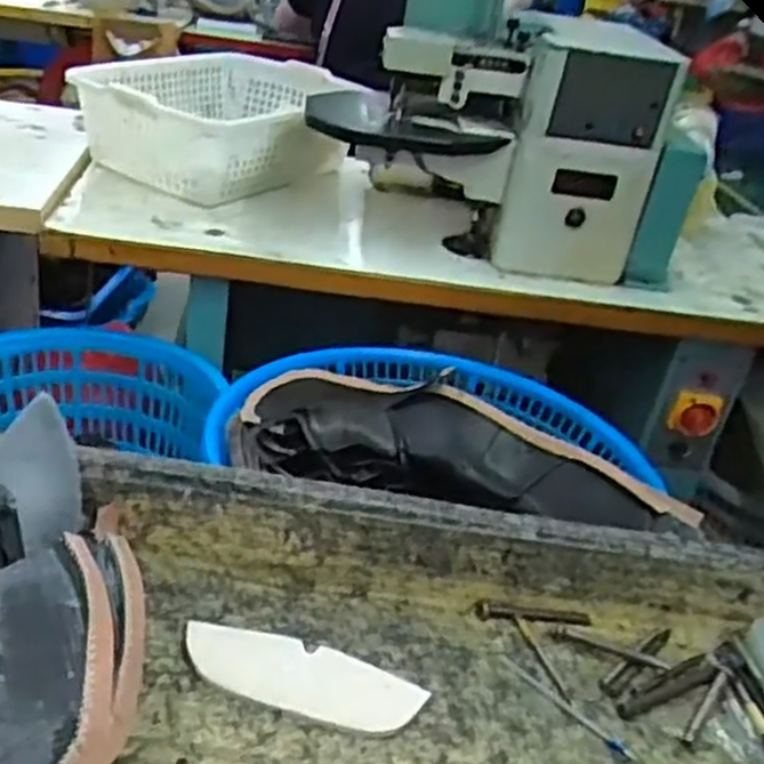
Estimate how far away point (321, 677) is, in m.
0.59
